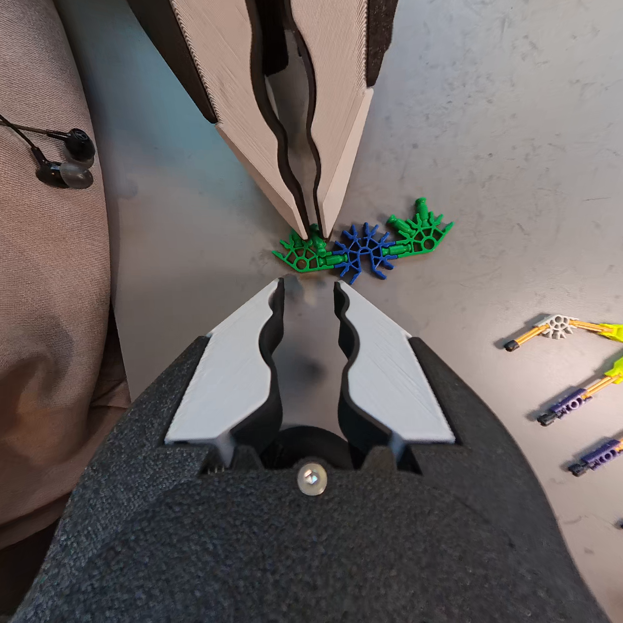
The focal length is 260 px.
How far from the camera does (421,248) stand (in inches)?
6.14

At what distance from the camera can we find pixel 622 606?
6.27 inches

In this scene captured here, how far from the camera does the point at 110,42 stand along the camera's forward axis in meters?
0.162

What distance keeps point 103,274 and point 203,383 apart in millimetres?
125

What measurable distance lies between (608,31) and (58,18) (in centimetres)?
31.8

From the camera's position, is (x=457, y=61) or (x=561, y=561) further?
(x=457, y=61)

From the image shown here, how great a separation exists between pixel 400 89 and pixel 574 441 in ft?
0.778

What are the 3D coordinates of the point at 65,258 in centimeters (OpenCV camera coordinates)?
(-12.7, -2.7, 13.4)

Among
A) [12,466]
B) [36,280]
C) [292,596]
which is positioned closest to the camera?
[292,596]

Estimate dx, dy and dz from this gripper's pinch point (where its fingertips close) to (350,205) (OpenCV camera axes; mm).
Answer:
(24, -50, 8)

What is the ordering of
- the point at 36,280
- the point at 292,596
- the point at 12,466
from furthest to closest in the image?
the point at 12,466 → the point at 36,280 → the point at 292,596

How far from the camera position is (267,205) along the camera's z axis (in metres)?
0.162

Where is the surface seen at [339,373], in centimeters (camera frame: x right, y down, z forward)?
(1.7, 3.8, 16.3)

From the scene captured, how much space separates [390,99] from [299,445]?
0.214m

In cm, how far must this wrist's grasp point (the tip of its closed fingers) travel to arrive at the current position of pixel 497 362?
12.2

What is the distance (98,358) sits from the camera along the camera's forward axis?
6.29 inches

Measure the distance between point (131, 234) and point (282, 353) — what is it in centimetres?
12.1

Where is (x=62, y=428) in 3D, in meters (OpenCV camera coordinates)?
(-0.148, 0.069, 0.155)

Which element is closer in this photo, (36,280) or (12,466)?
(36,280)

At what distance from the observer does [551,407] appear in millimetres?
156

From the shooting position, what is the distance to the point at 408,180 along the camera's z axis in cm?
15.9

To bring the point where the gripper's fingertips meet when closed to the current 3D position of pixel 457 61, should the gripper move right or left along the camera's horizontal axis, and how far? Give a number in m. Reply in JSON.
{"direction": "right", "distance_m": 0.087}

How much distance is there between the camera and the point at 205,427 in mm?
65

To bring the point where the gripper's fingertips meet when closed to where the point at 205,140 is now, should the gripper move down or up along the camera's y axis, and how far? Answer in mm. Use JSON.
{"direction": "up", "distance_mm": 91}

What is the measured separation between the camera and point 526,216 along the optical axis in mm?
157

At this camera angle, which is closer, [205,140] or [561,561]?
[561,561]

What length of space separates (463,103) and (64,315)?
0.254 metres
